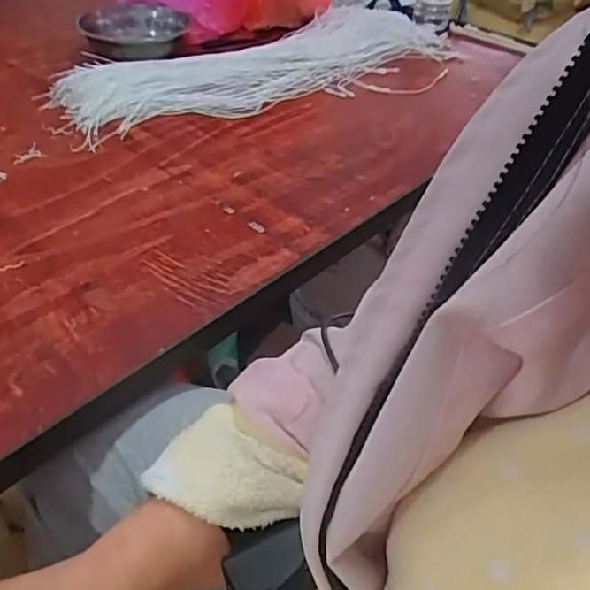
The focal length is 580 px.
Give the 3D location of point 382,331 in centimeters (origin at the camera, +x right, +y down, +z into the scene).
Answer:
(3.1, 1.3, 20.7)

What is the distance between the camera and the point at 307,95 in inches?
29.83

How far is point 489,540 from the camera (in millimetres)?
193

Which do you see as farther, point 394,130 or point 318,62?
point 318,62

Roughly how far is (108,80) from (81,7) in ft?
0.651

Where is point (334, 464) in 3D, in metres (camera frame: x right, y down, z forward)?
(0.015, 0.063, 0.221)

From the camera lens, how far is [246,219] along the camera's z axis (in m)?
0.538

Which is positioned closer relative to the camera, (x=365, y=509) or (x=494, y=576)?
(x=494, y=576)

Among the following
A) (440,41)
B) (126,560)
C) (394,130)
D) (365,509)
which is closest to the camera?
(365,509)

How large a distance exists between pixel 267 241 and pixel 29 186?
24.7cm

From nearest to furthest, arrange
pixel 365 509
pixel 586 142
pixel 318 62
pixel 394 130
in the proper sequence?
pixel 586 142
pixel 365 509
pixel 394 130
pixel 318 62

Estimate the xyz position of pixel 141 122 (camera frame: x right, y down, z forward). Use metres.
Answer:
(-0.179, -0.202, 0.670)

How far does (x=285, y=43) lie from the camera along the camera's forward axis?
2.776 ft

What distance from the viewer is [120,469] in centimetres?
39.0

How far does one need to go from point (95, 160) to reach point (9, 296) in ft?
0.677

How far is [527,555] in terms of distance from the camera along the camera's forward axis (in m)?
0.184

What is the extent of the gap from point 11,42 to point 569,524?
3.138 ft

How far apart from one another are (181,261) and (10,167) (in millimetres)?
236

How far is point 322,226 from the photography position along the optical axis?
1.762 ft

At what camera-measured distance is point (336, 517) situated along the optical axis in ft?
0.733

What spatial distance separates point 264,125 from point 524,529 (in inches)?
22.89

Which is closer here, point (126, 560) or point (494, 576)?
point (494, 576)

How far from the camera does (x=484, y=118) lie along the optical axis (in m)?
0.201
